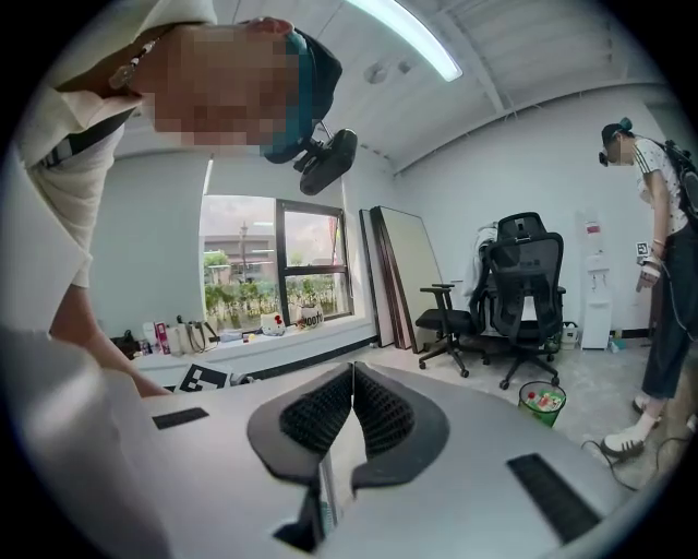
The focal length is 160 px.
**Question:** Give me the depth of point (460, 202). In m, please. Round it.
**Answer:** 2.0 m

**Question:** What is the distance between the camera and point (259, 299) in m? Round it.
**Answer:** 1.8 m

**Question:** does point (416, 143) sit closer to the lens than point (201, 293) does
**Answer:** No

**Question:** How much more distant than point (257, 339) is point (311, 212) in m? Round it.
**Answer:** 0.6 m

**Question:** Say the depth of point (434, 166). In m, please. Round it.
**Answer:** 2.2 m

